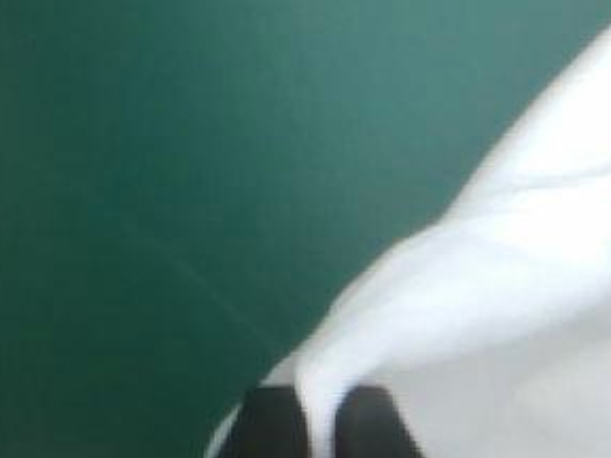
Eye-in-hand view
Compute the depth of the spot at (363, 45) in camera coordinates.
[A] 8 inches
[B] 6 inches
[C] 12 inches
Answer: C
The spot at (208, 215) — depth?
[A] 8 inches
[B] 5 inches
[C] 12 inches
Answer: C
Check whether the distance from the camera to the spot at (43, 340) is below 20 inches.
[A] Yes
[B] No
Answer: A
